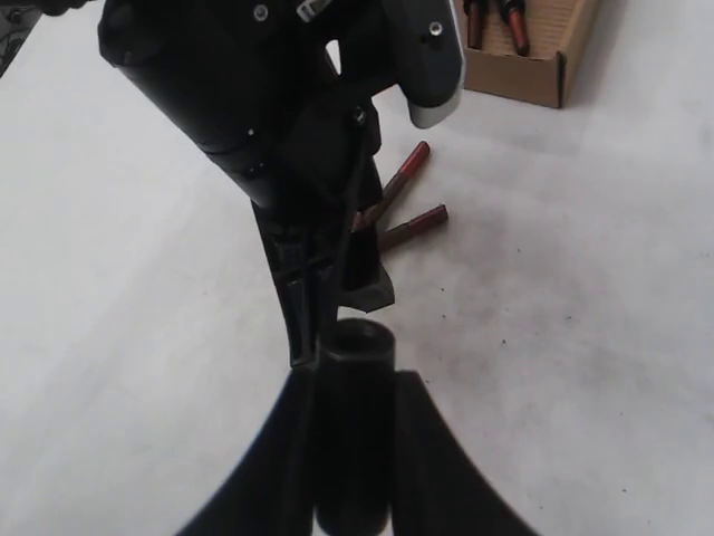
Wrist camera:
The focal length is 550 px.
1. Is the camera more than 6cm away from the black sleeve at (355, 380)? Return a boolean.
true
2. What's the distance to the bolts at (402, 182) from the camera position? Measure in centimetres. Roughly is fine.
35
3. Depth estimate for the spot at (172, 481), please. Measure in centimetres. Roughly is fine.
32
